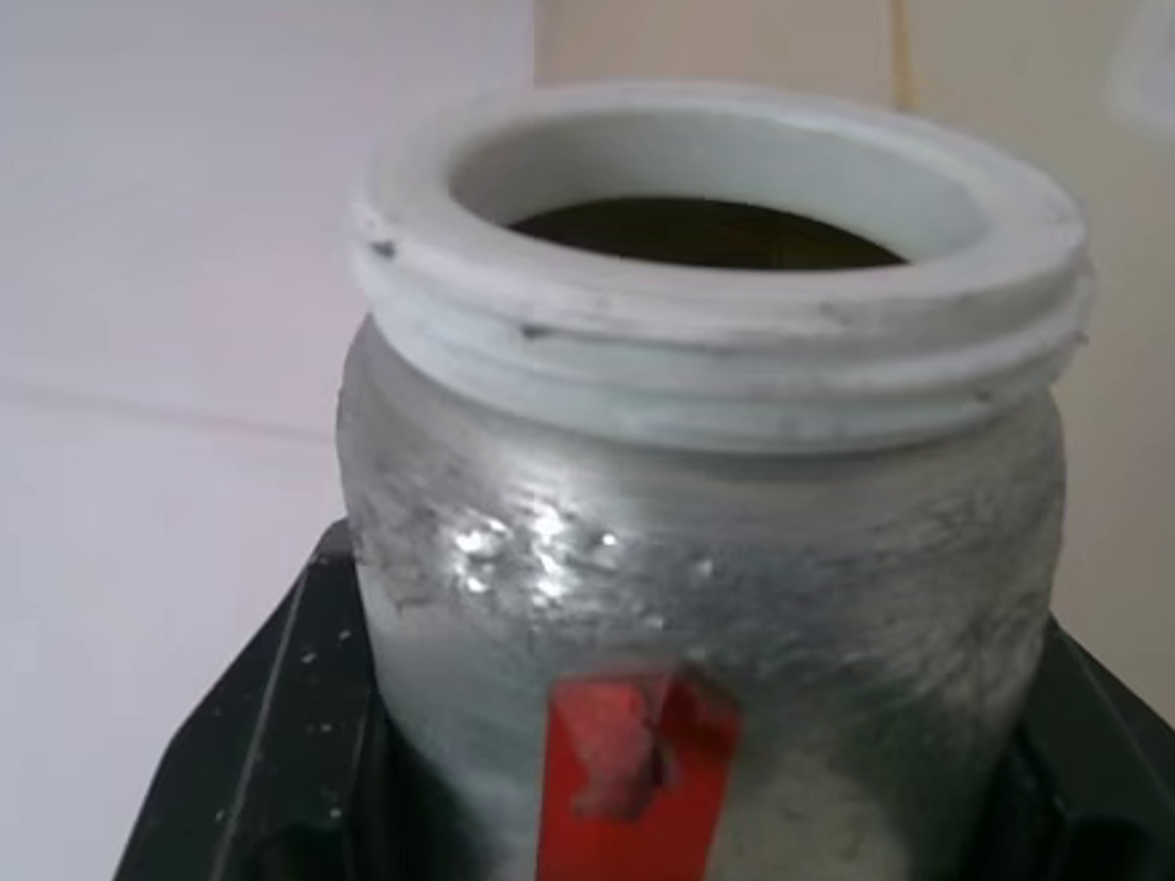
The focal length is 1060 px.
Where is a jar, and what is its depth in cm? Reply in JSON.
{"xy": [709, 505], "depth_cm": 5.2}
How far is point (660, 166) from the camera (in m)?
0.068
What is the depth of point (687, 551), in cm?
5.3
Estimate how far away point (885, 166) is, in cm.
6.4
